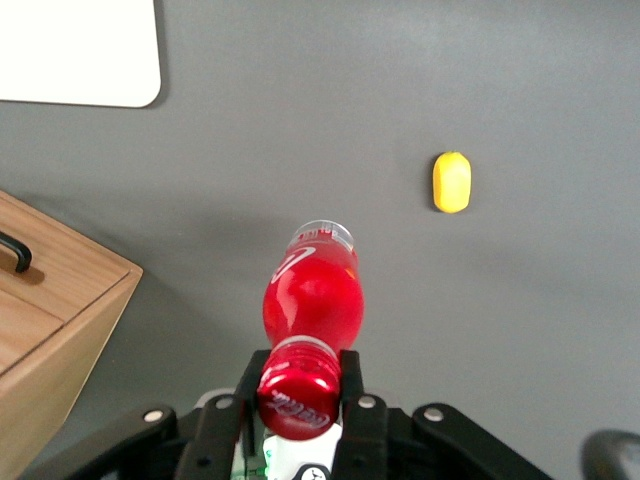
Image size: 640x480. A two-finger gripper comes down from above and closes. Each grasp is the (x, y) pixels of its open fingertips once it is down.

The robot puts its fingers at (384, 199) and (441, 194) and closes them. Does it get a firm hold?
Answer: No

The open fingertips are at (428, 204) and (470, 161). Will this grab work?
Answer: Yes

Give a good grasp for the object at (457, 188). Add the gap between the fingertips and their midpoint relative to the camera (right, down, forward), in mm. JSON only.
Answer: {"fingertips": [[418, 182], [476, 178]], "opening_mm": 79, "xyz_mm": [168, -82, 526]}

